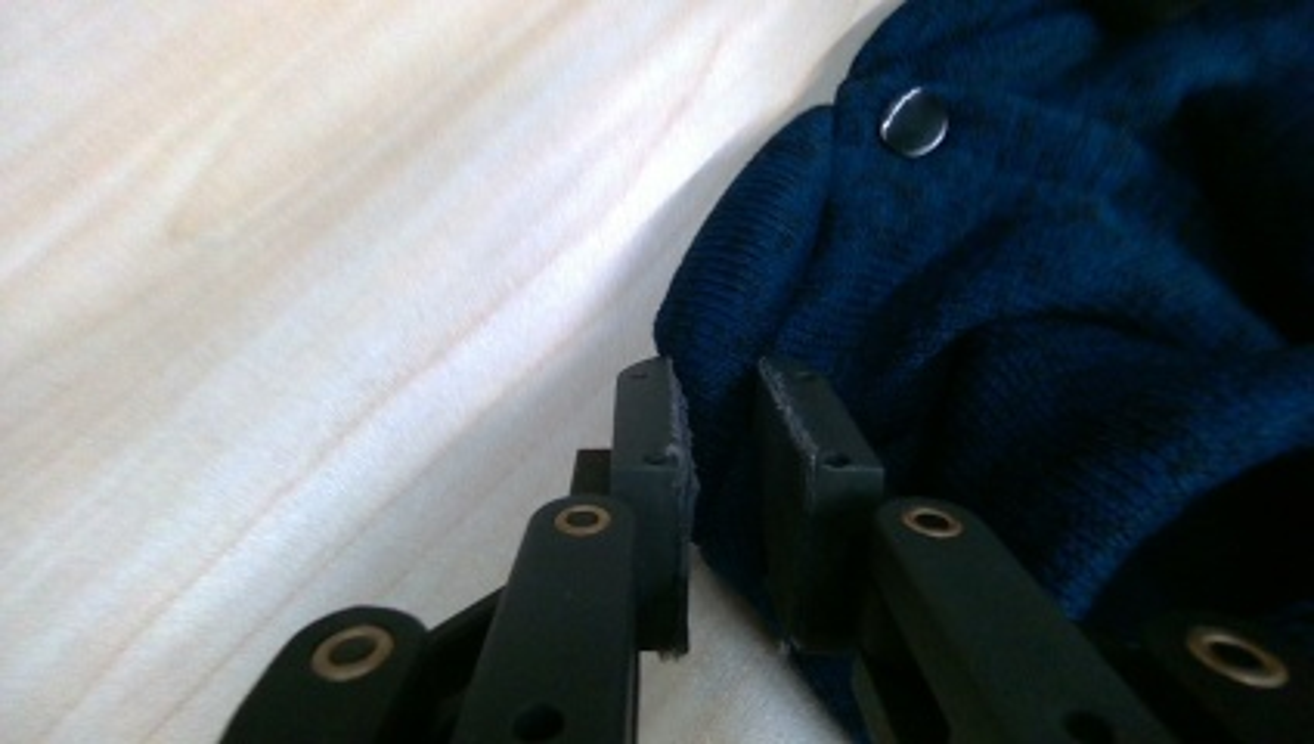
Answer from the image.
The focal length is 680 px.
Question: Width across the metal snap button, please.
Answer: approx. 1.2 cm

Question: What's the camera depth reading for the metal snap button?
Answer: approx. 11.9 cm

